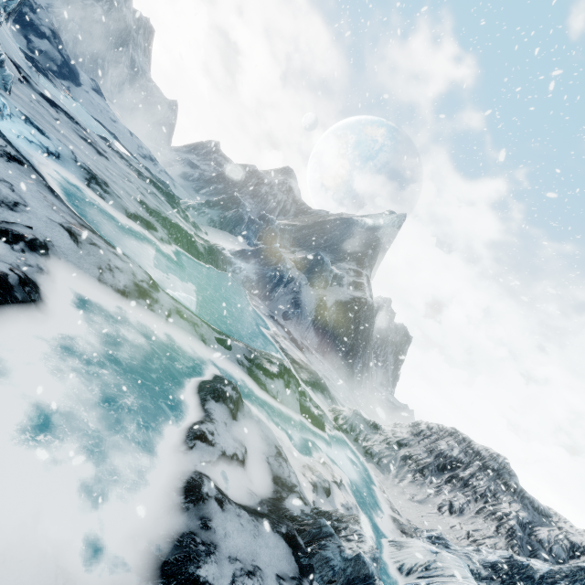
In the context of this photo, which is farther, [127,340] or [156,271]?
[156,271]

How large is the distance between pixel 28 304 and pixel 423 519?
16092 mm

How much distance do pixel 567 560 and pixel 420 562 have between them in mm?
9904

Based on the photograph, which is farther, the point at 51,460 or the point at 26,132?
the point at 26,132

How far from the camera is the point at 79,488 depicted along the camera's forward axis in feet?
11.5

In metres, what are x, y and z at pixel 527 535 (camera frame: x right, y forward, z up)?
(10.37, 12.89, -10.70)

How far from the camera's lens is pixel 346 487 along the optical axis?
9828mm

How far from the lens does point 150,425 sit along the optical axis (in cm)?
521

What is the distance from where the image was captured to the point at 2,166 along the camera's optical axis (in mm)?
6871

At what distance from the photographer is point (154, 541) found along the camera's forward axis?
136 inches

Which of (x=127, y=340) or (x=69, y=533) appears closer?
(x=69, y=533)

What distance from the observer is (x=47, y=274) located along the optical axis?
5648 mm

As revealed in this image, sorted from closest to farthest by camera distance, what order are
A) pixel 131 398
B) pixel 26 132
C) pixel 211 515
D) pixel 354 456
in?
pixel 211 515 < pixel 131 398 < pixel 26 132 < pixel 354 456

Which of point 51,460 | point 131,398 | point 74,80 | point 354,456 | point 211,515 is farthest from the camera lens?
point 74,80

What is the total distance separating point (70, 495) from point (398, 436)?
16823mm

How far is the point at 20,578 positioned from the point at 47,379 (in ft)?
7.99

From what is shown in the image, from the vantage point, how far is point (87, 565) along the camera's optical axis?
293cm

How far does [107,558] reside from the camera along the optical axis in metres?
3.11

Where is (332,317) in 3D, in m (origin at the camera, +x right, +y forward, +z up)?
(5.23, 38.50, -3.31)

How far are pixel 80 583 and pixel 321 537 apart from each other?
140 inches

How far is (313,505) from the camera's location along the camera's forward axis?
6.84m

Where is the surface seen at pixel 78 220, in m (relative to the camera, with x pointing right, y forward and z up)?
(-5.98, 8.16, 2.00)

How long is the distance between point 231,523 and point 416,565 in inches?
282
